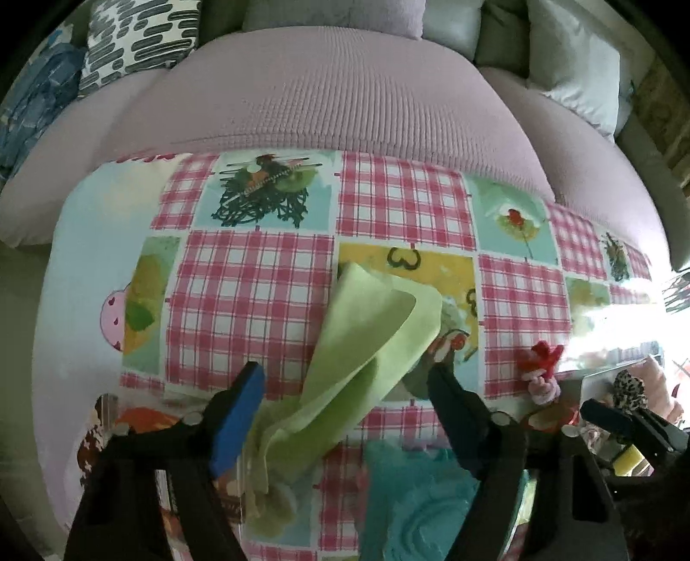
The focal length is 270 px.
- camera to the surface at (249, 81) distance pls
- 26.7 centimetres.
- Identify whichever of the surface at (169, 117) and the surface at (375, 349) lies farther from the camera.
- The surface at (169, 117).
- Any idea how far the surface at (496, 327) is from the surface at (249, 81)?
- 42.9 centimetres.
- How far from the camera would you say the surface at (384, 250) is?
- 19.8 centimetres.
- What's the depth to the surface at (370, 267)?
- 19.3 centimetres.
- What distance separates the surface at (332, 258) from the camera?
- 19.2 centimetres.
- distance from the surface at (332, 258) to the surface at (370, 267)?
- 2.9 centimetres.
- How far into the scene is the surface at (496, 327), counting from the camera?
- 18.9 centimetres.
